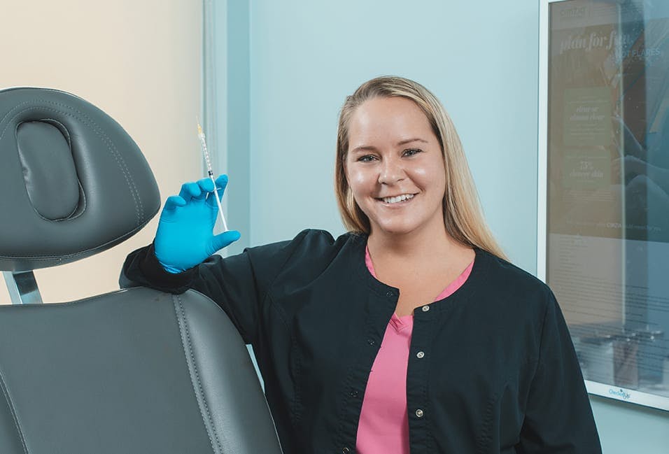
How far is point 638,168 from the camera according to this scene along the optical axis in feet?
4.68

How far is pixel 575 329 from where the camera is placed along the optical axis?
1540 millimetres

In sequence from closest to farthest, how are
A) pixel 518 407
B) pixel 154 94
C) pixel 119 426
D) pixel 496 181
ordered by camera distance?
pixel 119 426
pixel 518 407
pixel 496 181
pixel 154 94

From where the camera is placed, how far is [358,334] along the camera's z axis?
1230 mm

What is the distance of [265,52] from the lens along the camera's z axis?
2.11 meters

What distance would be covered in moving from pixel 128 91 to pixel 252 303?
90 centimetres

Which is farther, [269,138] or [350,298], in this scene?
[269,138]

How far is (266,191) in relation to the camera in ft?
7.04

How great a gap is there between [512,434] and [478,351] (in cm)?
16

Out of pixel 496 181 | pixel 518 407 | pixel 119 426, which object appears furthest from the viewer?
pixel 496 181

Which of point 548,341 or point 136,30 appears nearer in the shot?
point 548,341

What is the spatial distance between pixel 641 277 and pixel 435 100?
574mm

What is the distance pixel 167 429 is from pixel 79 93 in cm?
115

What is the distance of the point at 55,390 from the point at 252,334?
0.51 meters

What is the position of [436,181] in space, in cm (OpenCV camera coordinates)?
(18, -8, 126)

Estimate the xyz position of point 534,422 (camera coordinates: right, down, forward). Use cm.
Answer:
(34, 33, 121)

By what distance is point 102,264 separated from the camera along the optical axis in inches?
74.6

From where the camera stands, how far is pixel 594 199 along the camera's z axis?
1.49 m

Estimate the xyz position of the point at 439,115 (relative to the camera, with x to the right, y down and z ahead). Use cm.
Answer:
(19, -20, 126)

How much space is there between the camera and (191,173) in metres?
2.13

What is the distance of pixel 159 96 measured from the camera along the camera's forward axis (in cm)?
202

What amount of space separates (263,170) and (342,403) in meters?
1.08
